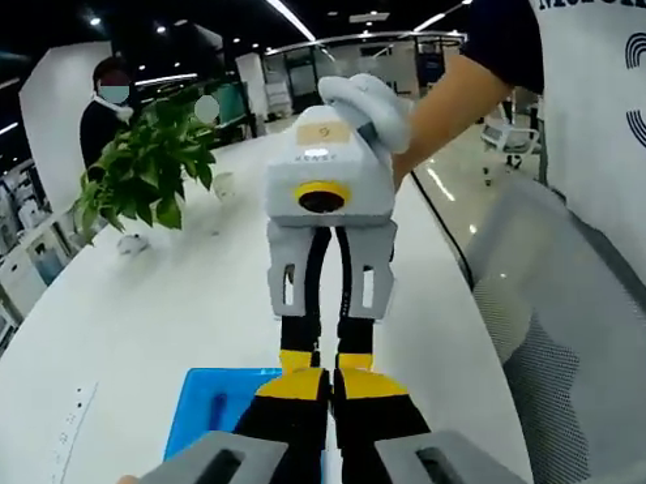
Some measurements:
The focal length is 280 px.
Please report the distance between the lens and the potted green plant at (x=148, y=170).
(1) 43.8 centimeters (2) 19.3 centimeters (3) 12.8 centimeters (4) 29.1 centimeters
1

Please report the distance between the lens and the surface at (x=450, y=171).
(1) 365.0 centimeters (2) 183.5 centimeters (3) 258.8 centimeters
3

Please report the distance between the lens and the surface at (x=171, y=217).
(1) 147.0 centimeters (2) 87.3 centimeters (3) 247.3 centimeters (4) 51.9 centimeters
4

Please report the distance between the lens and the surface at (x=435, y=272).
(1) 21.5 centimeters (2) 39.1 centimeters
2

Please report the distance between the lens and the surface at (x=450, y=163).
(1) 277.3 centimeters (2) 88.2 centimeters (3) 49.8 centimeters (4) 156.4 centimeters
1

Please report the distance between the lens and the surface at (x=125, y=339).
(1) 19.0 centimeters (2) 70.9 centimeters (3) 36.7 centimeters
3

